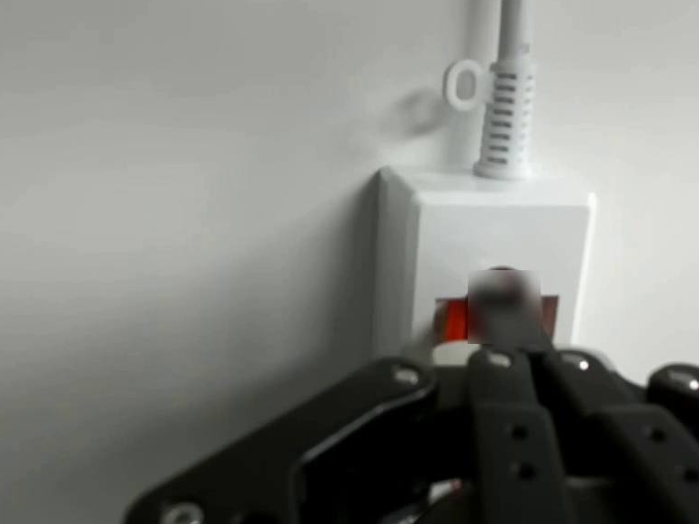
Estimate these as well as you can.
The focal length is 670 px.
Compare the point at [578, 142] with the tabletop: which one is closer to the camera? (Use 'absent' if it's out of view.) absent
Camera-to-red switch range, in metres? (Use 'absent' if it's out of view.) 0.170 m
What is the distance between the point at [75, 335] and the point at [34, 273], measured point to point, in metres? 0.021 m
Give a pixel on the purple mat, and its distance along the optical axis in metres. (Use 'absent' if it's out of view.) absent
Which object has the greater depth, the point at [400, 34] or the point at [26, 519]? the point at [26, 519]
